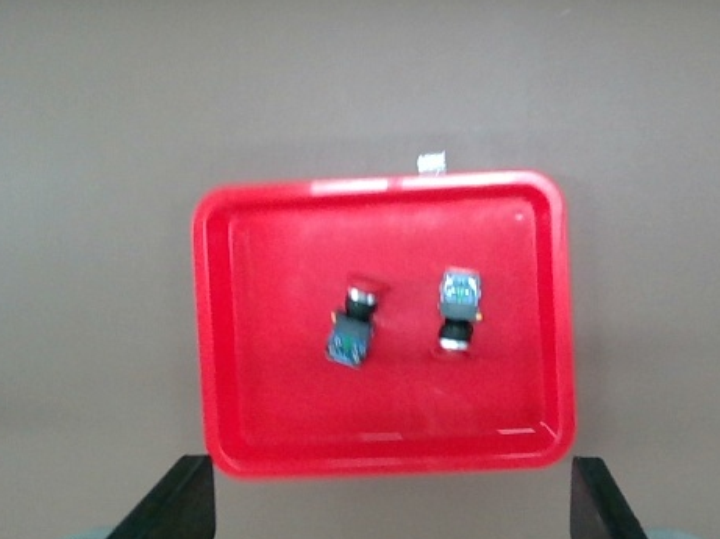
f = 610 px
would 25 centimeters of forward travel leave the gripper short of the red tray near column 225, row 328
yes
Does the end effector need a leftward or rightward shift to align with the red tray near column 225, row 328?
left
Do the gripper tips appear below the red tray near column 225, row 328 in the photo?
yes
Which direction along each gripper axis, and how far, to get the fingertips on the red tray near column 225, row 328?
left: 18.1 centimeters, then down: 5.3 centimeters, then forward: 39.0 centimeters
